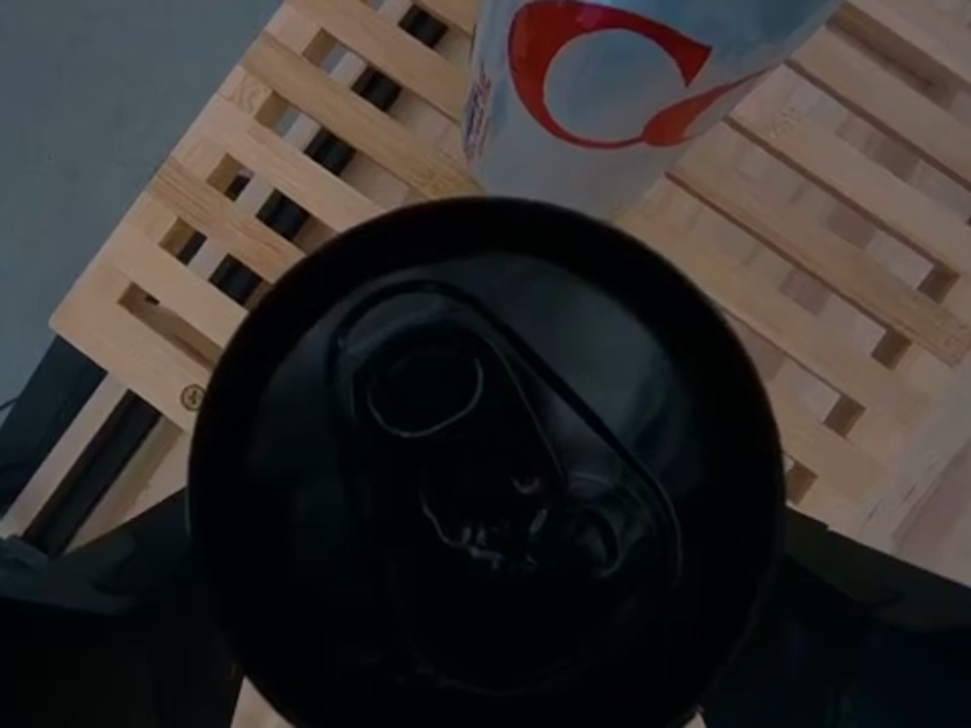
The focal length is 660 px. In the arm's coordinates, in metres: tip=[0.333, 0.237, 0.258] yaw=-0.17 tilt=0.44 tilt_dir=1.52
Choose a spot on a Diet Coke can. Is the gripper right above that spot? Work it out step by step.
Diet Coke can: at (609, 77)
Where the gripper would land: (469, 484)
Offset right in the image ≈ 0.026 m
Offset up in the image ≈ 0.072 m
Image right, in the arm's axes = (cos(yaw), sin(yaw)) = (cos(-0.17), sin(-0.17)) = (0.986, -0.169)
Image up, in the arm's axes = (-sin(yaw), cos(yaw)) = (0.169, 0.986)
Move = offset right * image right + offset up * image up = 0.026 * (0.986, -0.169) + 0.072 * (0.169, 0.986) = (0.038, 0.067) m
Target = tip + move = (0.333, 0.237) + (0.038, 0.067) = (0.371, 0.304) m
Length of the move = sqrt(0.038^2 + 0.067^2) = 0.077 m
Lined up (within 0.02 m)? 0.077 >= 0.02, so no
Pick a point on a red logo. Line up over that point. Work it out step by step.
Red logo: at (547, 37)
Where the gripper would land: (469, 484)
Offset right in the image ≈ 0.015 m
Offset up in the image ≈ 0.080 m
Image right, in the arm's axes = (cos(yaw), sin(yaw)) = (cos(-0.17), sin(-0.17)) = (0.986, -0.169)
Image up, in the arm's axes = (-sin(yaw), cos(yaw)) = (0.169, 0.986)
Move = offset right * image right + offset up * image up = 0.015 * (0.986, -0.169) + 0.080 * (0.169, 0.986) = (0.028, 0.076) m
Target = tip + move = (0.333, 0.237) + (0.028, 0.076) = (0.361, 0.313) m
Length of the move = sqrt(0.028^2 + 0.076^2) = 0.081 m
Lined up already (within 0.02 m)? 0.081 >= 0.02, so no
